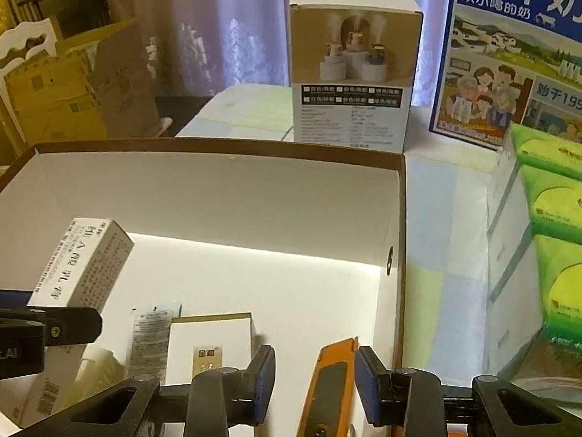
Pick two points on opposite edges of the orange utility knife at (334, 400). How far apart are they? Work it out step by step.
True size ≈ 3.1 cm
Edges: (307, 393), (353, 405)
Apparent size = √((353 − 307)² + (405 − 393)²) = 48 px
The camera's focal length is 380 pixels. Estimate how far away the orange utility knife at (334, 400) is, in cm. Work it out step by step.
Distance = focal length × true size ÷ apparent size = 380 × 3.1 ÷ 48 = 24.5 cm
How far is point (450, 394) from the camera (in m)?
0.086
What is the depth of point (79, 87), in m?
0.769
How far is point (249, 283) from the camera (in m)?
0.318
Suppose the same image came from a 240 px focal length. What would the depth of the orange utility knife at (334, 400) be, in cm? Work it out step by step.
Distance = focal length × true size ÷ apparent size = 240 × 3.1 ÷ 48 = 15.5 cm
